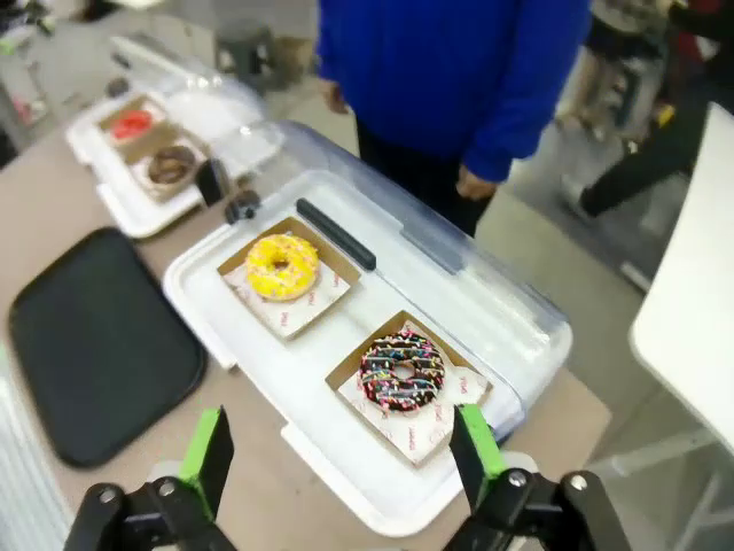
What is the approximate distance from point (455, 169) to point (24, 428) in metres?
0.958

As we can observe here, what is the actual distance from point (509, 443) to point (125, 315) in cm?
52.6

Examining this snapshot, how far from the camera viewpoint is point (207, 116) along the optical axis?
481 mm

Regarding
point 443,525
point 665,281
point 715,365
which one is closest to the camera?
point 443,525

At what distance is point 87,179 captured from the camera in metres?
0.652

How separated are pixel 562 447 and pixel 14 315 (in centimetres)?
82.3

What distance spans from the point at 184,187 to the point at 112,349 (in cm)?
28.2

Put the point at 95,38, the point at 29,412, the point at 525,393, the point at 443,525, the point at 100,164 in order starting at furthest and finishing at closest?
the point at 95,38, the point at 100,164, the point at 29,412, the point at 443,525, the point at 525,393

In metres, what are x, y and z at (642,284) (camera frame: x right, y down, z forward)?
(1.079, 0.001, 1.382)

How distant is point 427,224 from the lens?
1.280 ft

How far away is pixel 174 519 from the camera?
0.075 m

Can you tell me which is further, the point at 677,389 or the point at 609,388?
the point at 609,388

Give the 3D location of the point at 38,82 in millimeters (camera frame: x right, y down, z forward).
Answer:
(-2131, -1304, 1834)

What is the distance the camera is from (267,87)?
84.71 inches

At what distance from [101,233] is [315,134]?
15.76 inches

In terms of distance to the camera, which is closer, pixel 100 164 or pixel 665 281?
pixel 665 281

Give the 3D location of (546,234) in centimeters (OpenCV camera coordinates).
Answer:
(70.4, -19.3, 152.7)

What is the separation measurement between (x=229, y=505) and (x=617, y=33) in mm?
2081

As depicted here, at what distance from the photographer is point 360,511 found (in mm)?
375

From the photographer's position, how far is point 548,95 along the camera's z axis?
552 millimetres

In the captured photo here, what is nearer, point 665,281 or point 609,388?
point 665,281

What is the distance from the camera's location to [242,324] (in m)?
0.505

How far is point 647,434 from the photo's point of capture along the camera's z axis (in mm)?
1085
